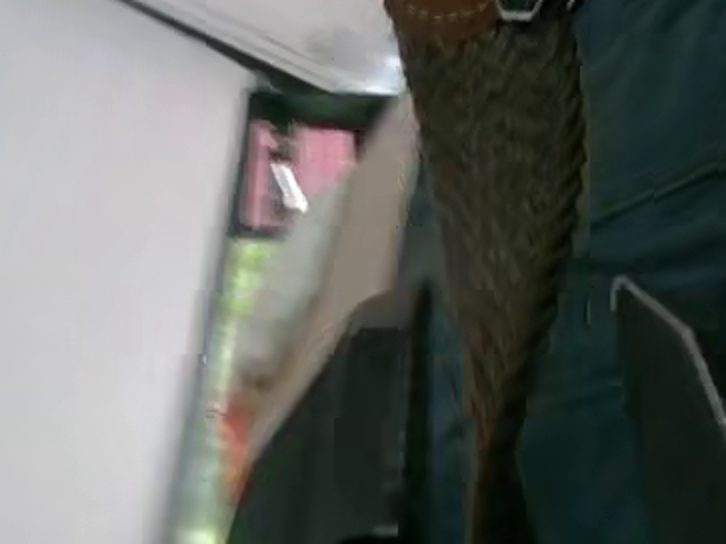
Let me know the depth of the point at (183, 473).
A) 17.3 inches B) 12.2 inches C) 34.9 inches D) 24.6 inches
C
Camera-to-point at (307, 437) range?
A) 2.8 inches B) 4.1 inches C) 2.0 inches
A
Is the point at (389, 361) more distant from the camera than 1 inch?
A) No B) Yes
B
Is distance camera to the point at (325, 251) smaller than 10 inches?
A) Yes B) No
B
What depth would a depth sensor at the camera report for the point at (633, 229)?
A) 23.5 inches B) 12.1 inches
B
